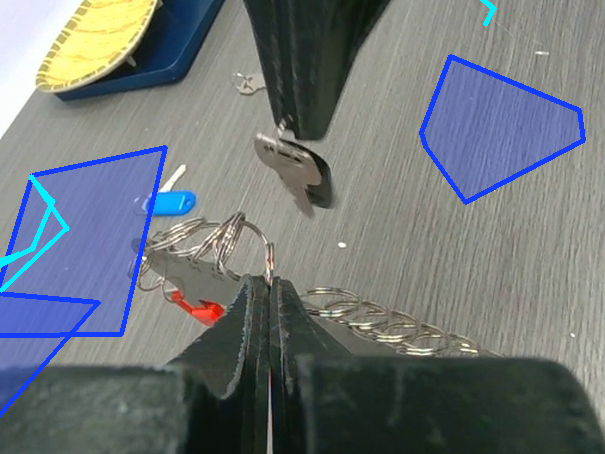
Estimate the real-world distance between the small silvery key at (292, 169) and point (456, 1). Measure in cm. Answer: 30.2
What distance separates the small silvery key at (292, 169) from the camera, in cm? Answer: 15.0
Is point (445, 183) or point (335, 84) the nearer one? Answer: point (335, 84)
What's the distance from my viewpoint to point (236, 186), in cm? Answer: 36.7
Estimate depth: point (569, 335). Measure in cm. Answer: 22.9
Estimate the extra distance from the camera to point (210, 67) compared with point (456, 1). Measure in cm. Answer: 9.1
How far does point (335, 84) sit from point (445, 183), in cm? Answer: 18.1
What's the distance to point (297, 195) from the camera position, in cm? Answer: 16.1
